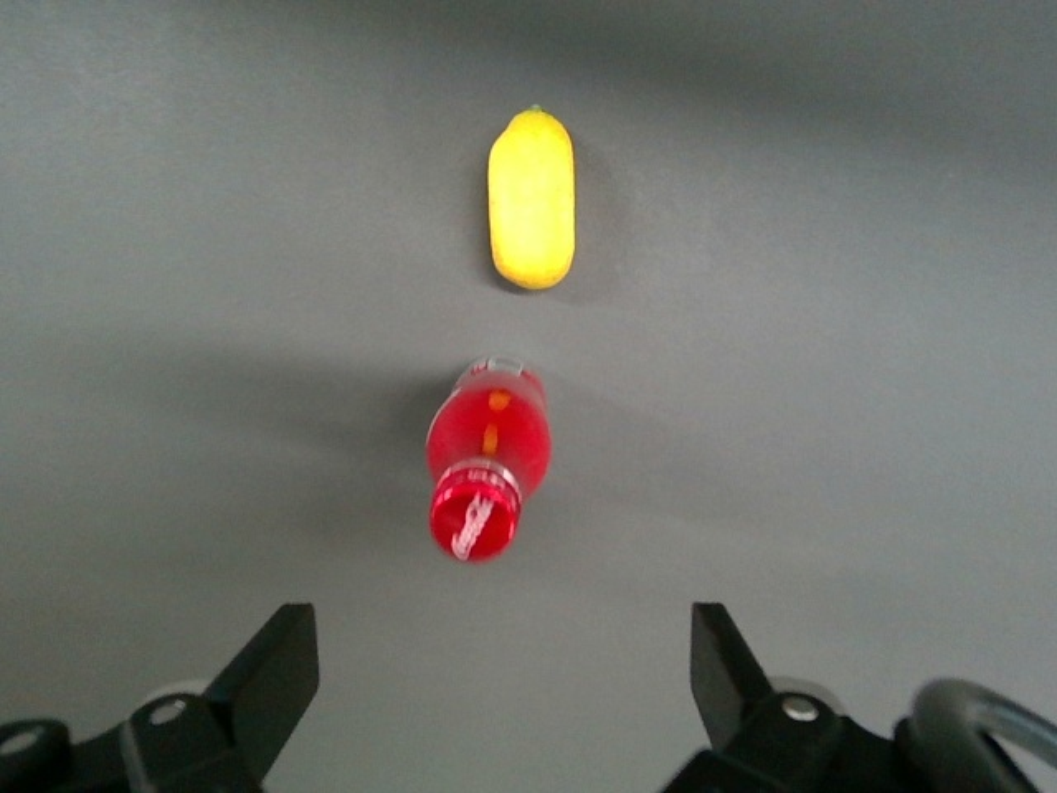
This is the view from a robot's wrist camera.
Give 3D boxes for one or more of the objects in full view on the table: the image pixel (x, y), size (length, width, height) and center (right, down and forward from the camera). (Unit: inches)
red bottle: [489, 443], [1.7, 1.6, 6.9], [-0.6, 0.4, 10.5] in

